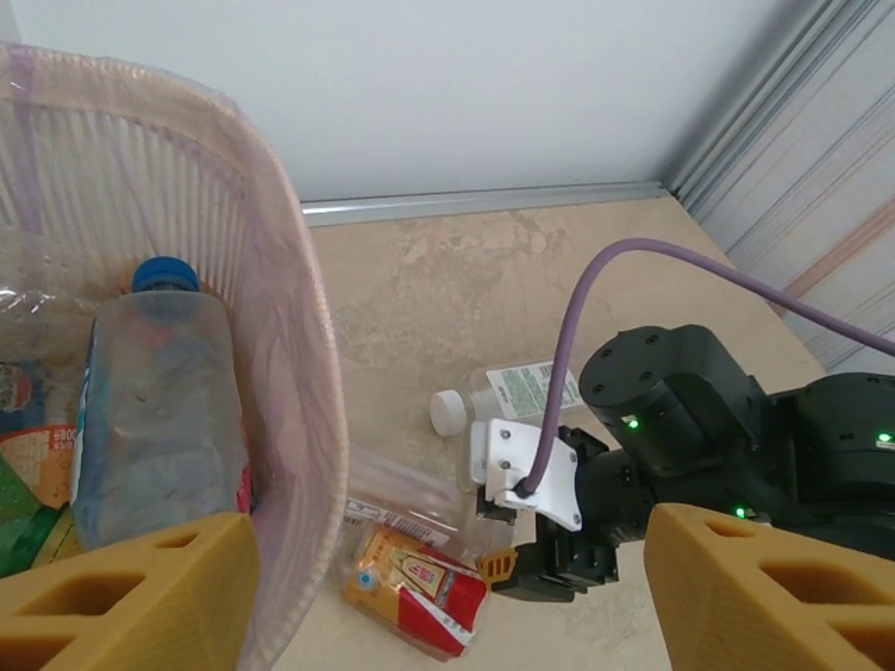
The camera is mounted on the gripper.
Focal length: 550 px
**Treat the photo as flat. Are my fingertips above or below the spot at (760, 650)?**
above

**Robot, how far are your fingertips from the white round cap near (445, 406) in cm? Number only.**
38.9

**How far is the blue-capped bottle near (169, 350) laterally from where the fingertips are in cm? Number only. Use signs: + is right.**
-11.3

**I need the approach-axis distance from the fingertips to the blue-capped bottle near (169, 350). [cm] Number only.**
12.6

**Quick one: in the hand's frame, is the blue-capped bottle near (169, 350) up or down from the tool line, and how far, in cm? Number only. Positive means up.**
-3.2

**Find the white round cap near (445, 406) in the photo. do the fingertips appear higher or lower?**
lower

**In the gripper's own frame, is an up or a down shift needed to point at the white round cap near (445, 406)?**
down

